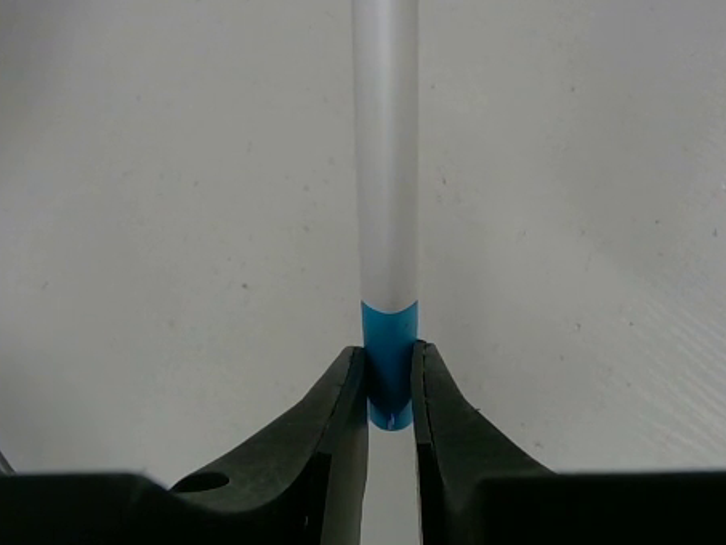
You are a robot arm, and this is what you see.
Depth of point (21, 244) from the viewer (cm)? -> 43.3
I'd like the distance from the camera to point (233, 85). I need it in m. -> 0.346
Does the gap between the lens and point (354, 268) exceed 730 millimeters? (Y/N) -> N
